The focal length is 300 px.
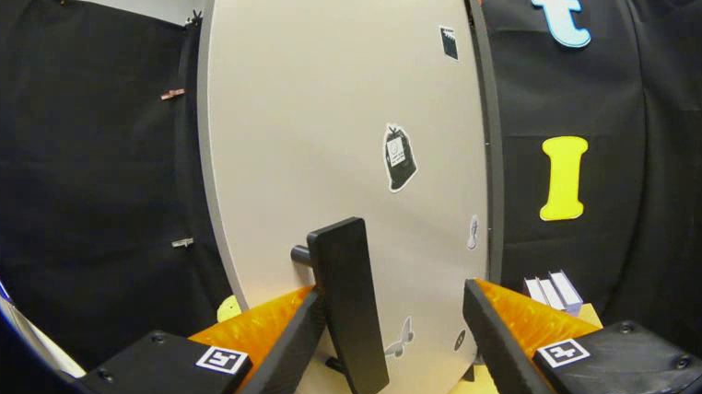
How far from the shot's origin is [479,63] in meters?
0.309

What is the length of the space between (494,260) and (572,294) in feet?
0.817

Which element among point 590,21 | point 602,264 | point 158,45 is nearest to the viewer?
point 590,21

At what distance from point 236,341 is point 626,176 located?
1044 mm

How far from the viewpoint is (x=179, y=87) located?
39.95 inches

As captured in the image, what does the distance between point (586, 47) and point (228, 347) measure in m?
1.064

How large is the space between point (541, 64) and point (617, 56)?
28.9 cm

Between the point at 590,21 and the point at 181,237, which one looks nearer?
the point at 590,21

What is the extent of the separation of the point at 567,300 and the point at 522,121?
0.593 meters

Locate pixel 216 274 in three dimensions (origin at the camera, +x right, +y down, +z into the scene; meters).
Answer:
(-0.551, 0.375, 1.117)

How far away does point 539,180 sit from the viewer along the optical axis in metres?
0.769

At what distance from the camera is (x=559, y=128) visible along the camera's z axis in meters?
0.705

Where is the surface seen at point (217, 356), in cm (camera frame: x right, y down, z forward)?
(-4.6, 6.2, 8.0)

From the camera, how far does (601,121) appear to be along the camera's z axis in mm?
642

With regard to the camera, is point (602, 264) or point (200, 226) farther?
point (200, 226)

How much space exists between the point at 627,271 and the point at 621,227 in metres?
0.198

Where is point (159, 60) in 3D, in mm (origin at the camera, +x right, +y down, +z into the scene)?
(-806, -584, 923)

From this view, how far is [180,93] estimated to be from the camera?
3.300ft

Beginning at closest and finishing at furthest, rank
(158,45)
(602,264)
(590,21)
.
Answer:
(590,21) → (602,264) → (158,45)

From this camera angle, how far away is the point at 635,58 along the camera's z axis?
20.44 inches

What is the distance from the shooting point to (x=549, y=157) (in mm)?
740

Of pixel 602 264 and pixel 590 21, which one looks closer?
pixel 590 21

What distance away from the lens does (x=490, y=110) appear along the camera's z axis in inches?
12.46
